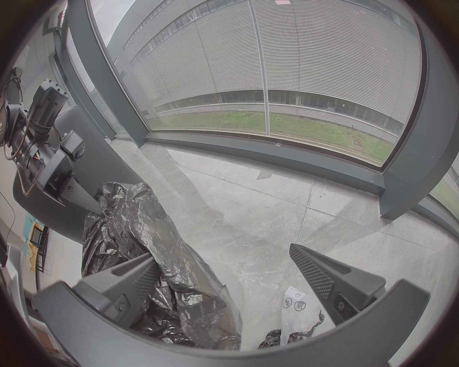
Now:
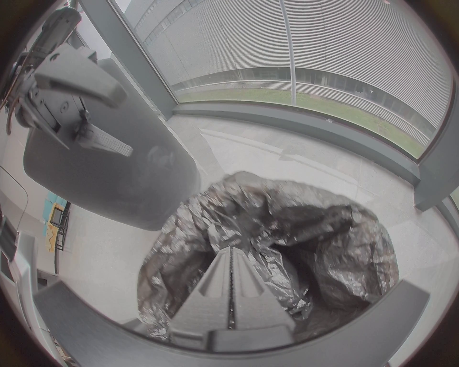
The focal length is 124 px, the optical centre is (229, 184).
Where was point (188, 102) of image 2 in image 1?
[158, 130]
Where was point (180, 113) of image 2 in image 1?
[152, 141]
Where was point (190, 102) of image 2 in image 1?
[160, 130]
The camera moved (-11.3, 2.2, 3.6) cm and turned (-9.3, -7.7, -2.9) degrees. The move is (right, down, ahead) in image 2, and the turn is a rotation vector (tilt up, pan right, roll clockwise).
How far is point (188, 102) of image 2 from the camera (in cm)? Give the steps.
Same point in image 1: (158, 130)
Lens distortion: too large to triangulate
Estimated depth ~ 75.5 cm
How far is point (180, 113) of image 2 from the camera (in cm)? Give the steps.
Same point in image 1: (152, 141)
Lens distortion: too large to triangulate
Estimated depth ~ 77.8 cm
